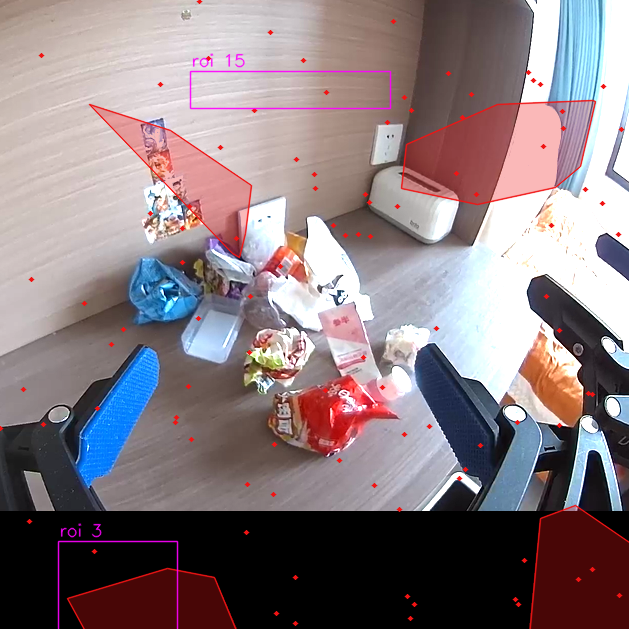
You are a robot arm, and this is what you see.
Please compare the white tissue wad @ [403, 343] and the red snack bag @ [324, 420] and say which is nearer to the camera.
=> The red snack bag.
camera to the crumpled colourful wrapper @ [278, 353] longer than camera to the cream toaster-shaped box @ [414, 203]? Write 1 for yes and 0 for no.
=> 0
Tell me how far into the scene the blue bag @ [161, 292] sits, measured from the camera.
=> About 33.2 centimetres.
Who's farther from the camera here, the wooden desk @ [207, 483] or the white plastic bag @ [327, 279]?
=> The white plastic bag.
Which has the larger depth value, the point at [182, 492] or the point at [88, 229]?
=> The point at [88, 229].
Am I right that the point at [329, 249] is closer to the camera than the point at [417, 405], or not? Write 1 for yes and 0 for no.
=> 0
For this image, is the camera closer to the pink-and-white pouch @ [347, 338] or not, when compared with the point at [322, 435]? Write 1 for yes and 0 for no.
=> 0
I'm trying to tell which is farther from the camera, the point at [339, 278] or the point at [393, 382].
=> The point at [339, 278].
